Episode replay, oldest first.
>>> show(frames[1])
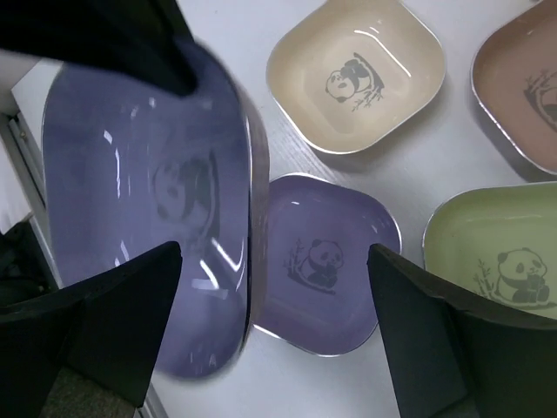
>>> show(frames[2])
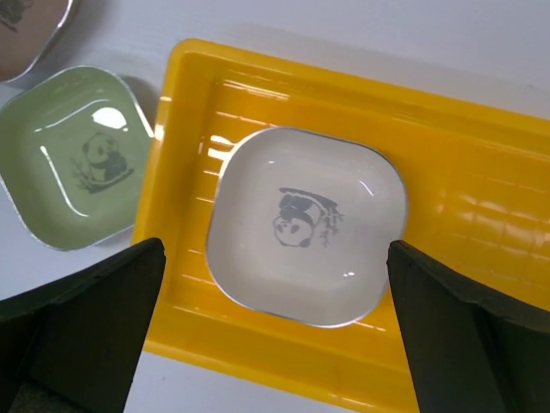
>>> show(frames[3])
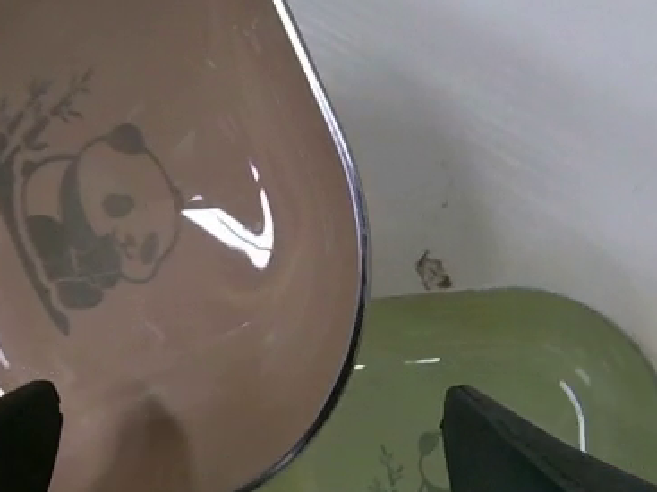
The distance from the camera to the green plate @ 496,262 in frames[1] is 29 cm.
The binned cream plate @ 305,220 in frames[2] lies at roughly 32 cm from the camera.
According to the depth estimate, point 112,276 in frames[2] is 11 cm from the camera.
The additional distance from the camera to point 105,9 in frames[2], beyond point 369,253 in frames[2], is 5 cm.
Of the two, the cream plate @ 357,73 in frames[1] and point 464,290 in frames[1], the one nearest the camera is point 464,290 in frames[1].
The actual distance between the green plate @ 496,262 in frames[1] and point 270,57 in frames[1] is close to 28 cm.
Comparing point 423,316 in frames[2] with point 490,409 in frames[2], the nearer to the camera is point 490,409 in frames[2].
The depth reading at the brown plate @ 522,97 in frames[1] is 30 cm.
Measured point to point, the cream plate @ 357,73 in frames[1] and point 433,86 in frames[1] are 7 cm apart.
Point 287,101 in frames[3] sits 14 cm from the camera.
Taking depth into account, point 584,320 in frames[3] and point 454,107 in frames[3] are 9 cm apart.
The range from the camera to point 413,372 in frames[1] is 10 cm.
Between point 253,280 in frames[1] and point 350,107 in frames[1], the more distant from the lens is point 350,107 in frames[1].
